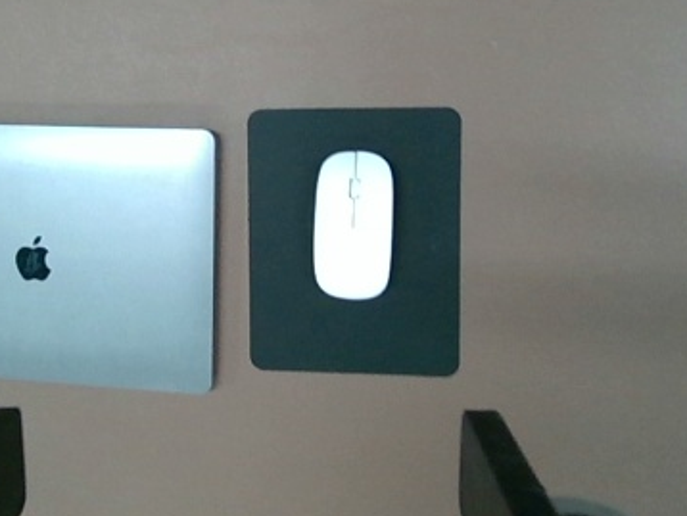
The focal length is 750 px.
**Is the statement that the mouse at x=352, y=227 outsizes the silver laptop at x=37, y=254 in real life untrue?**
yes

**Seen from the reverse side of a transparent slide of this photo, which side of the silver laptop at x=37, y=254 is the mouse at x=352, y=227 on: right or left?**
left

**In standard image pixel coordinates, would the check x(the silver laptop at x=37, y=254) < x(the mouse at x=352, y=227) pass?**
yes

**If a lidar swept both from the same distance, which of the silver laptop at x=37, y=254 or the mouse at x=352, y=227 would it hit with more beams?**
the silver laptop

